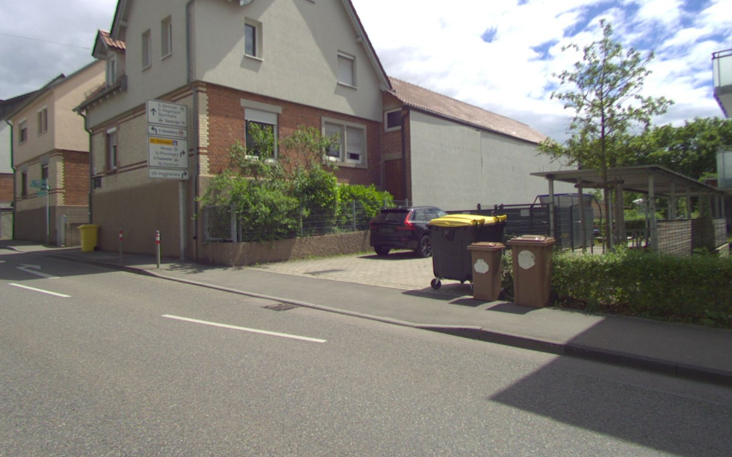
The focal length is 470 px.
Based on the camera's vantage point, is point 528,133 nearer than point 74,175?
No

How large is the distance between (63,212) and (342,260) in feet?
56.8

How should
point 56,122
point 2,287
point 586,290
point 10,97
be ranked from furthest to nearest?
point 10,97 > point 56,122 > point 2,287 > point 586,290

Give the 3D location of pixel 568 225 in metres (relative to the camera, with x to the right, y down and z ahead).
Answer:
(7.15, -0.10, 17.06)

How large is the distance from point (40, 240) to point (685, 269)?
27.7m

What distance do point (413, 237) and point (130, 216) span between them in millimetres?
10376

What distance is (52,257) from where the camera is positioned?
16311 mm

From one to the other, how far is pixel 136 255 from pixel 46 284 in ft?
17.8

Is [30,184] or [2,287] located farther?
[30,184]

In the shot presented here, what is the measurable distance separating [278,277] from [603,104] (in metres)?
7.32

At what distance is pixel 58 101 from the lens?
895 inches

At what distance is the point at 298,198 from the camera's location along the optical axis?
12.9 meters

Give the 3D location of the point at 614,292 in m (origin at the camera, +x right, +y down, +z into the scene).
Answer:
(3.71, 0.93, 7.30)

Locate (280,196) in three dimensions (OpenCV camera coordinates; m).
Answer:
(-2.43, -0.88, 13.19)

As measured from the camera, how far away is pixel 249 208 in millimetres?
12894

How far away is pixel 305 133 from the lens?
15189mm

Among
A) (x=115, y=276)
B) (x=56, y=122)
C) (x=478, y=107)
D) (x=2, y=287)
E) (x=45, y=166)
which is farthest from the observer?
(x=478, y=107)

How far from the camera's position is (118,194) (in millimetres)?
17571

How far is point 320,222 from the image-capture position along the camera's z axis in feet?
51.5

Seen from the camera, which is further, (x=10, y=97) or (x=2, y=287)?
(x=10, y=97)

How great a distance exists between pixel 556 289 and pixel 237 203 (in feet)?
27.8

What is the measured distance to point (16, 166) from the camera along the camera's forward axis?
28156 millimetres

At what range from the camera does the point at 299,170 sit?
15.0 m
